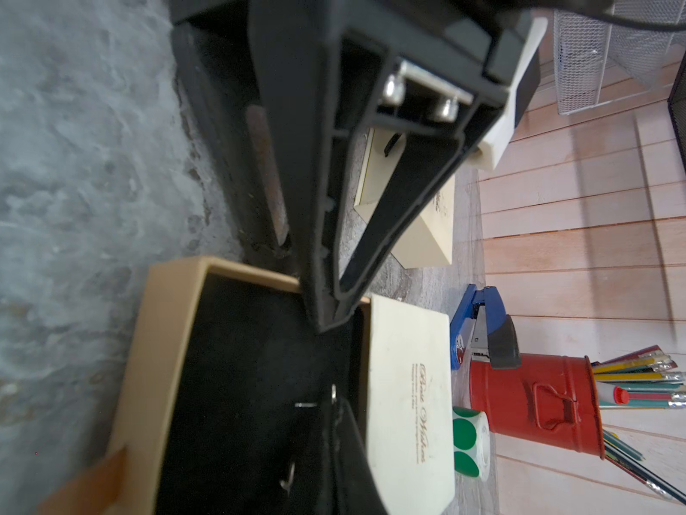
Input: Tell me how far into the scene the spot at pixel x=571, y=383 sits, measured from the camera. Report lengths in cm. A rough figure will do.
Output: Looks like 31 cm.
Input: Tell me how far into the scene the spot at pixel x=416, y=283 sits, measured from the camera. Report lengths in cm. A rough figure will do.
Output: Looks like 24 cm.
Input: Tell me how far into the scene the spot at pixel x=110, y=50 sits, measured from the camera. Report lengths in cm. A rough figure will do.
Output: Looks like 8 cm.
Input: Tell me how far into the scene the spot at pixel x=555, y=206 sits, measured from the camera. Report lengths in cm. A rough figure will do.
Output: Looks like 52 cm.
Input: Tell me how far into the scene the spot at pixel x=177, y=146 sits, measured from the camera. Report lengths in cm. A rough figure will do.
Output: Looks like 9 cm.
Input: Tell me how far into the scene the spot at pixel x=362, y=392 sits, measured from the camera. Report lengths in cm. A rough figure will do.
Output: Looks like 11 cm.
